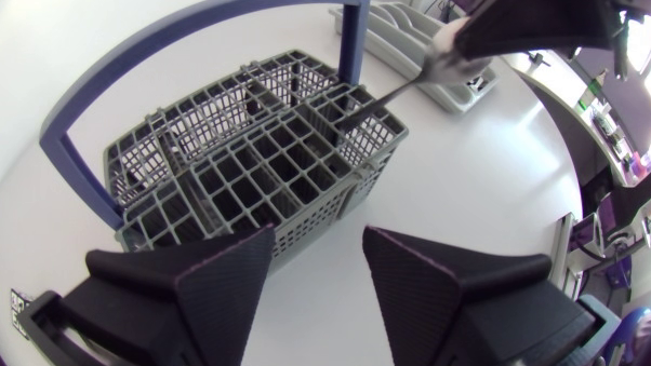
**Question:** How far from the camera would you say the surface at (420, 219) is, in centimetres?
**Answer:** ~28.1 cm.

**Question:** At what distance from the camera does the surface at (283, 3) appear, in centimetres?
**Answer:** ~9.8 cm.

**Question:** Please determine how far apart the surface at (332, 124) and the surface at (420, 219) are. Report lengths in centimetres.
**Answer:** ~17.5 cm.

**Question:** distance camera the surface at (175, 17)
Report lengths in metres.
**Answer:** ~0.070 m.

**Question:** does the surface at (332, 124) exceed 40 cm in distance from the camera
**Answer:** No.

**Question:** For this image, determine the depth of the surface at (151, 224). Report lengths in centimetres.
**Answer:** ~12.5 cm.

